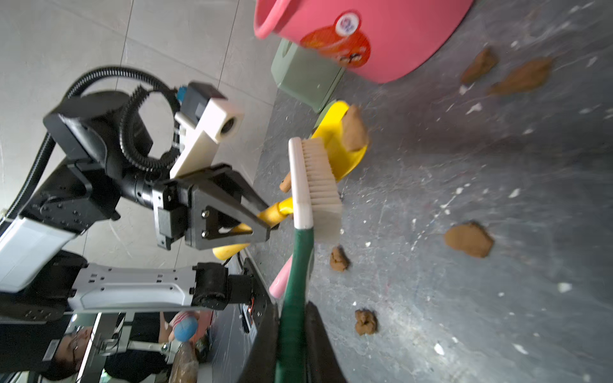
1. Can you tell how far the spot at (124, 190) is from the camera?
238 mm.
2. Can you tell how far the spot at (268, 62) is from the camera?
740 mm.
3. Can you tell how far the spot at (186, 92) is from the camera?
188 mm.
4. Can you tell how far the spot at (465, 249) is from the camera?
183 mm.
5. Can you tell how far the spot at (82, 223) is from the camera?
240 mm.
